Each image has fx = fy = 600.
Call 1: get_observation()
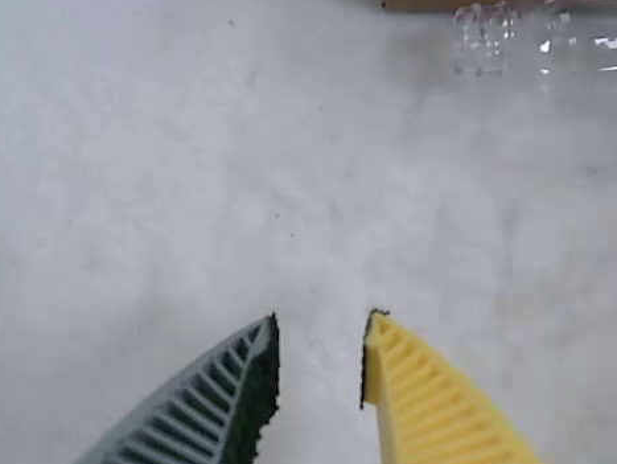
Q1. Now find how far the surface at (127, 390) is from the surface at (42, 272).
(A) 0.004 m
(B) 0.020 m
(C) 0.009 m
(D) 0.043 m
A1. D

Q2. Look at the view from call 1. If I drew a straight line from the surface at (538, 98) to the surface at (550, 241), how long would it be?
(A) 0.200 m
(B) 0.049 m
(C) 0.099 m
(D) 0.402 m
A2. B

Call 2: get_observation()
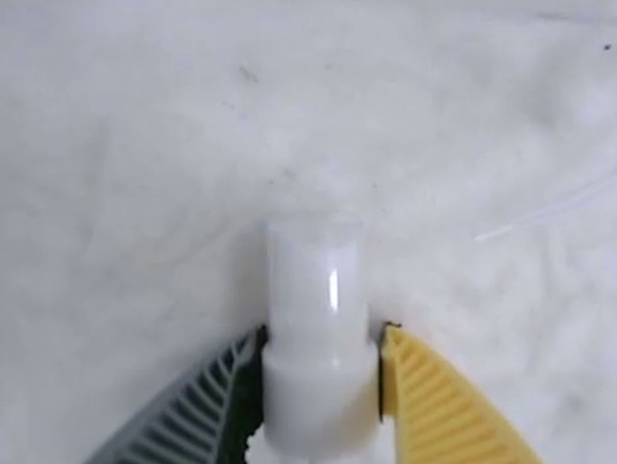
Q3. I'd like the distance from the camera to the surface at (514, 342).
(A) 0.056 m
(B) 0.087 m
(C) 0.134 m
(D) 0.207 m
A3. C

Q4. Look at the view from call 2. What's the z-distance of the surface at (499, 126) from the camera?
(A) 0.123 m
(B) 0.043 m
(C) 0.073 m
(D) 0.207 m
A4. A

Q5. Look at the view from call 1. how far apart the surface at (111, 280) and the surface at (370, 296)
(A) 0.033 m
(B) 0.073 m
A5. B

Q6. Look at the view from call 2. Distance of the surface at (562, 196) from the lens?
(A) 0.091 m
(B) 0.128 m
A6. B

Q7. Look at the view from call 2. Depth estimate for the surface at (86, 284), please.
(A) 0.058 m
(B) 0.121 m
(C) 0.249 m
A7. B

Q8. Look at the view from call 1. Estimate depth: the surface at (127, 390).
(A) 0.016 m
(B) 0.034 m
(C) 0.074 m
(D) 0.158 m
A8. D

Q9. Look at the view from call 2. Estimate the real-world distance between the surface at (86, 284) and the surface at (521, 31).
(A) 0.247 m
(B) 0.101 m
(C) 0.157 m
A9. B

